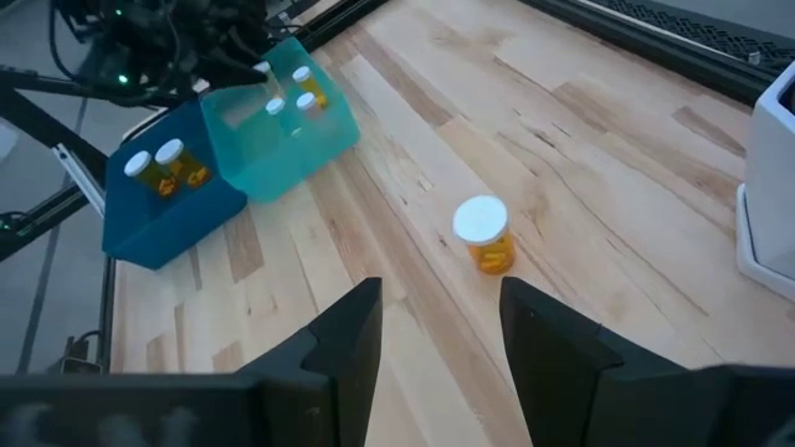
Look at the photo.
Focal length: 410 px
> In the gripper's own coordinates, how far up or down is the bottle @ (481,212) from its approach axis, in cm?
5.0 cm down
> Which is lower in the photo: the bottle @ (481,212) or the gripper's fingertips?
the gripper's fingertips
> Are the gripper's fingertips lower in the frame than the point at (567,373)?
no
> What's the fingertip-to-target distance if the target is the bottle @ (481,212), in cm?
about 23.6 cm
